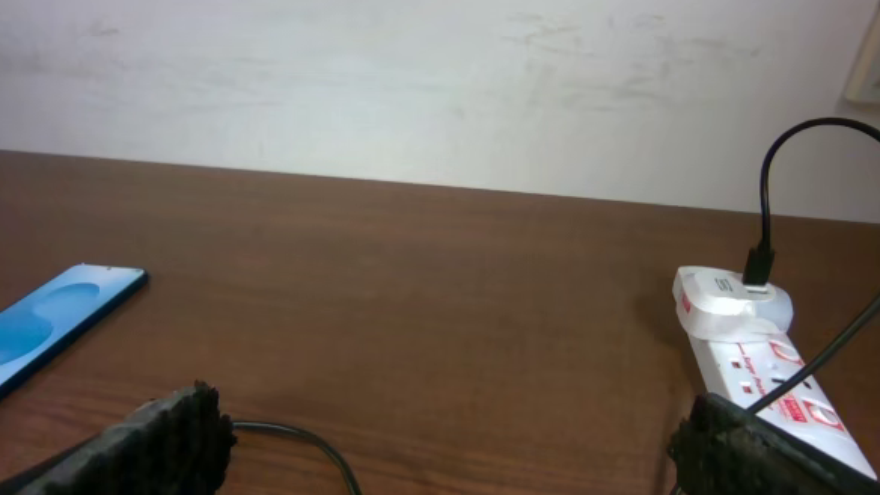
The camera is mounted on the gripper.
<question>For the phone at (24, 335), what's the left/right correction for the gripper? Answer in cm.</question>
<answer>left by 31.8</answer>
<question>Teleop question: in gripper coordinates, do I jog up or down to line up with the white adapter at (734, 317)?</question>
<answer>down</answer>
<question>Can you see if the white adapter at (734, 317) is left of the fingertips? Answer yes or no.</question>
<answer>No.</answer>
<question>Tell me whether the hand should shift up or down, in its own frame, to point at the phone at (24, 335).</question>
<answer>down</answer>
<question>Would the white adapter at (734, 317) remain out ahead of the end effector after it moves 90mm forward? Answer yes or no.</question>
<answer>Yes.</answer>
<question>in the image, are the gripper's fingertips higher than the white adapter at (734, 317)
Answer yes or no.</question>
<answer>No.</answer>
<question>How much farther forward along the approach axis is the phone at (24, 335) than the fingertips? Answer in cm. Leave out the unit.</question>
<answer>21.8</answer>
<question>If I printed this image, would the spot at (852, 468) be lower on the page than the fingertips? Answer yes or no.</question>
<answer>Yes.</answer>
